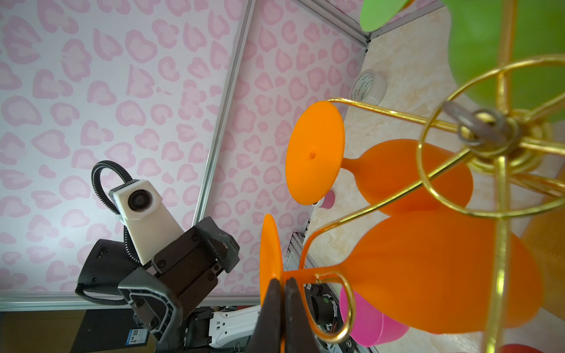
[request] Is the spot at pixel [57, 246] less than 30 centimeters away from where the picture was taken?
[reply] No
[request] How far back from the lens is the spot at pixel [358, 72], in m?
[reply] 0.739 meters
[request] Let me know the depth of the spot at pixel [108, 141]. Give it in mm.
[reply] 560 millimeters
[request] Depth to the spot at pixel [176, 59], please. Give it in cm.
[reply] 55.7 centimeters
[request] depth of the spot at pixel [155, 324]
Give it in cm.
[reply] 18.3 centimeters
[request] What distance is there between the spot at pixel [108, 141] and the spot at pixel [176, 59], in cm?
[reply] 29.0 centimeters
